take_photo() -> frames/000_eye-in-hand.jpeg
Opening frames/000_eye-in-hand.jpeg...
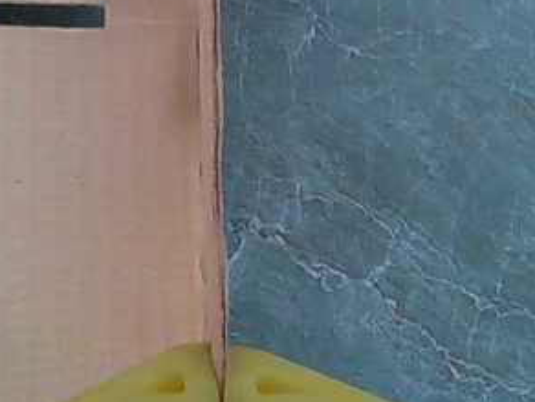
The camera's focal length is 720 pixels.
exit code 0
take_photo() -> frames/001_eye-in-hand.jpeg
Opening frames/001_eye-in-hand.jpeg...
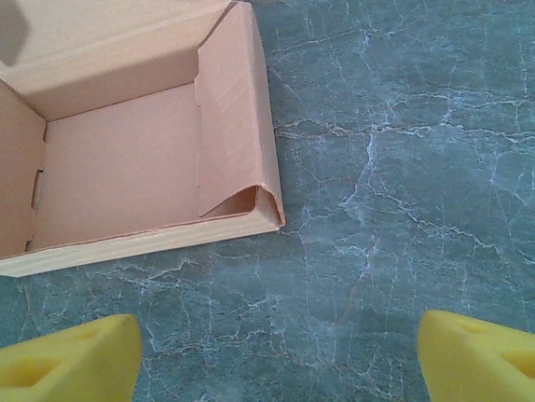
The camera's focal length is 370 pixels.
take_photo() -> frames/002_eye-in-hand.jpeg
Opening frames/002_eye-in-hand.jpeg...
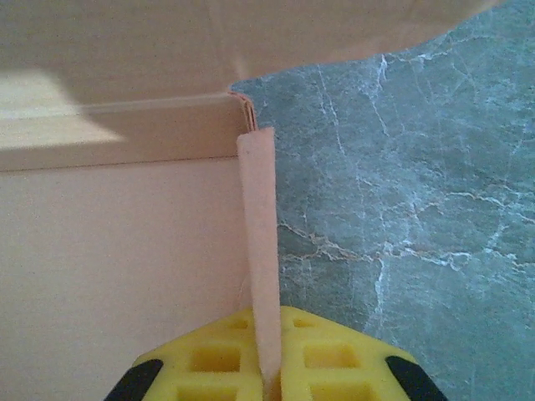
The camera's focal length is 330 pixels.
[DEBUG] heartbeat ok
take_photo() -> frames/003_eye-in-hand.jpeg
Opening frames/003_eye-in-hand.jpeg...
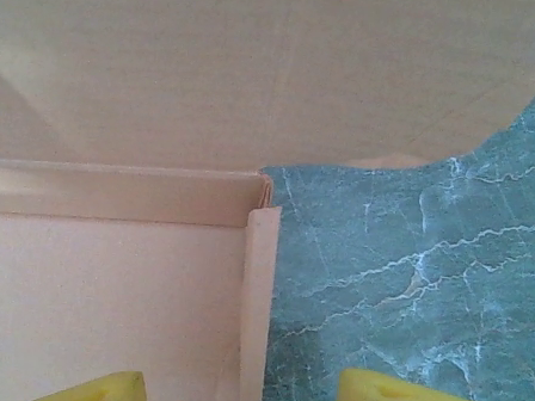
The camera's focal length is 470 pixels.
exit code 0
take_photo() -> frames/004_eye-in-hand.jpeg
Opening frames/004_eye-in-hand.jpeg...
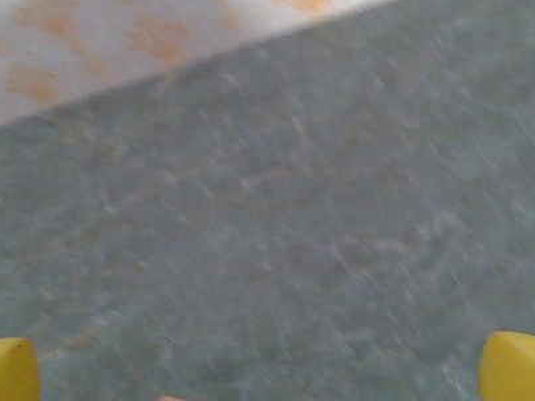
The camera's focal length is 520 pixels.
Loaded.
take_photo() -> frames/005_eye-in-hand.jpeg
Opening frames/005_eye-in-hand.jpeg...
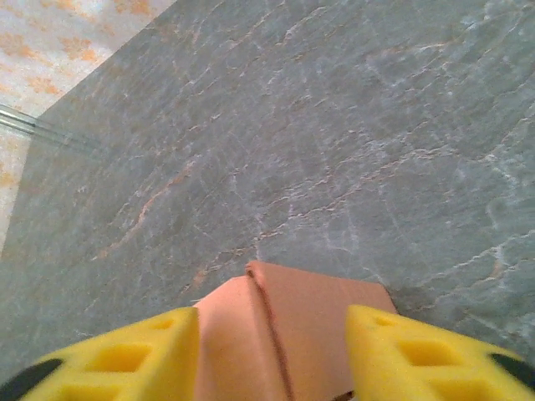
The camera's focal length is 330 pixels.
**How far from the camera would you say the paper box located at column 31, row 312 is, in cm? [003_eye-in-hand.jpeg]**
It's roughly 13.2 centimetres from the lens.

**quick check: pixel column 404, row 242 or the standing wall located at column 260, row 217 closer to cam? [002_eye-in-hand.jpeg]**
Should be the standing wall located at column 260, row 217.

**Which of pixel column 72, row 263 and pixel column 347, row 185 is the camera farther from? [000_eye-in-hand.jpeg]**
Pixel column 347, row 185, it's more distant.

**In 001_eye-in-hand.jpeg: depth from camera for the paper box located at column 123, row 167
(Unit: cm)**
It's roughly 20.8 centimetres from the lens.

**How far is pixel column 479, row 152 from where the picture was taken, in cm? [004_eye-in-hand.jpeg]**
I'd say 33.0 centimetres.

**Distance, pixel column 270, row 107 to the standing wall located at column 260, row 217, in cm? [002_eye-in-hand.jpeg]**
Roughly 5.4 centimetres in a straight line.

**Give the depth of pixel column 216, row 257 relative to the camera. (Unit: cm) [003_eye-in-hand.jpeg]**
Somewhere near 14.1 centimetres.

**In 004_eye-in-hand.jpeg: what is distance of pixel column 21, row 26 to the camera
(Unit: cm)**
The depth is 44.2 centimetres.

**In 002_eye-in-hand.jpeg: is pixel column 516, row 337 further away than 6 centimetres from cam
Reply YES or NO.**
YES

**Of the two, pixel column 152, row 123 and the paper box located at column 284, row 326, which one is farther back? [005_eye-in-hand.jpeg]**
The more distant is pixel column 152, row 123.

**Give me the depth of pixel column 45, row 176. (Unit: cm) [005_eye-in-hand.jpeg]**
Somewhere near 54.7 centimetres.

